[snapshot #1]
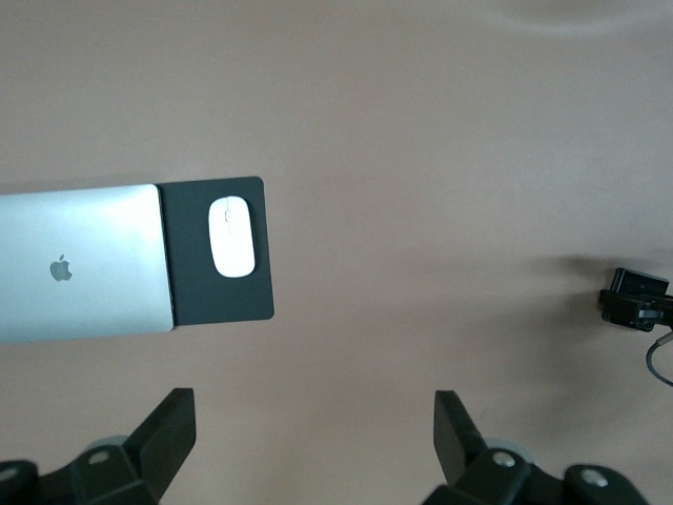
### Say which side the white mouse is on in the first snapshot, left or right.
Left

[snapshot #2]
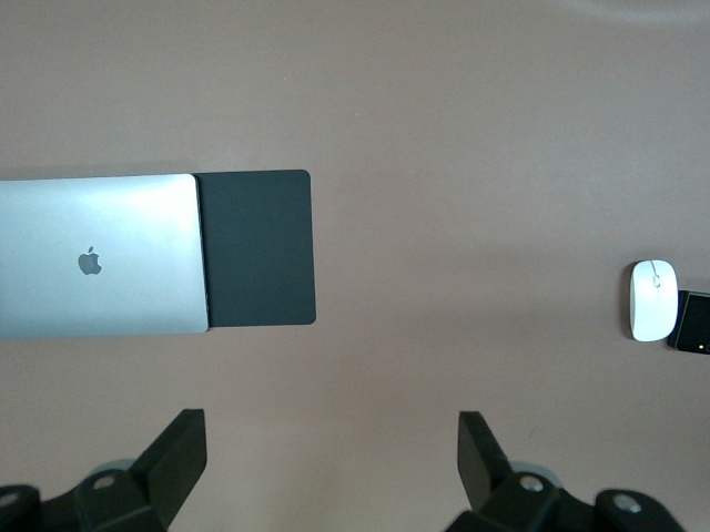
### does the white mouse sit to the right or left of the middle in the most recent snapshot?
Right

